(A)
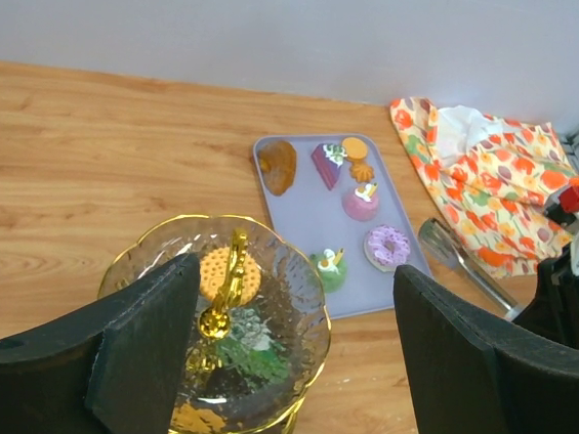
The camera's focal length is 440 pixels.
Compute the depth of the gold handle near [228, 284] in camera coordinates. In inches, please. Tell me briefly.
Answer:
The camera is 12.8 in from the gold handle near [228, 284].
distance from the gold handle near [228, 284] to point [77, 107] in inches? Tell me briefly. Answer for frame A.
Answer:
18.7 in
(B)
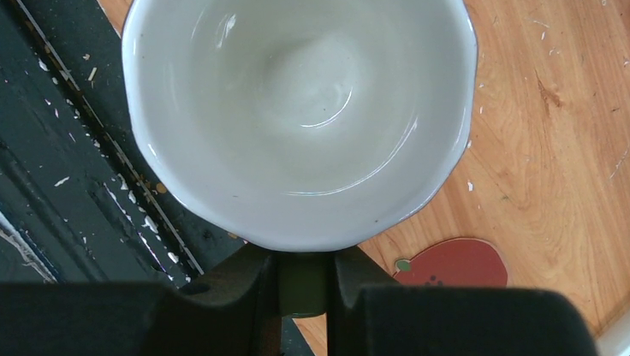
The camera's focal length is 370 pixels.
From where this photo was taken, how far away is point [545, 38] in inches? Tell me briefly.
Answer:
Somewhere near 8.2 in.
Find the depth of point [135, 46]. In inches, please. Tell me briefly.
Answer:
Maybe 3.1 in.
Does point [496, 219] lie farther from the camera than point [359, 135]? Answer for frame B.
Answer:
yes
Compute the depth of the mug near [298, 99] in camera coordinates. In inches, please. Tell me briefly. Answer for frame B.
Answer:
Depth: 4.5 in.
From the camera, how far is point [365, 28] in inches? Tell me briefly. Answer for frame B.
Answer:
The camera is 4.1 in from point [365, 28].
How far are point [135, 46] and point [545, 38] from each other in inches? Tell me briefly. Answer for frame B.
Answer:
About 8.7 in.
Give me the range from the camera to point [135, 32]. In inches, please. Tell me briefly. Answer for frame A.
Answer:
Point [135, 32] sits about 25.5 in away.
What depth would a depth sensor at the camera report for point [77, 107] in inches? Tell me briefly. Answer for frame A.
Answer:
The camera is 25.8 in from point [77, 107].
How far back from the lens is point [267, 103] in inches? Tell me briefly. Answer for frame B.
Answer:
Somewhere near 4.4 in.
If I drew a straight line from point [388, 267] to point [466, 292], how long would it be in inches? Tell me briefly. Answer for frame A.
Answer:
Roughly 5.2 in in a straight line.
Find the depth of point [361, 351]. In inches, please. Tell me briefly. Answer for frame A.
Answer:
About 22.6 in.
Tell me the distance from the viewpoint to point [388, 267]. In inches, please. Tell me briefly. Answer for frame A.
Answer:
About 25.4 in from the camera.
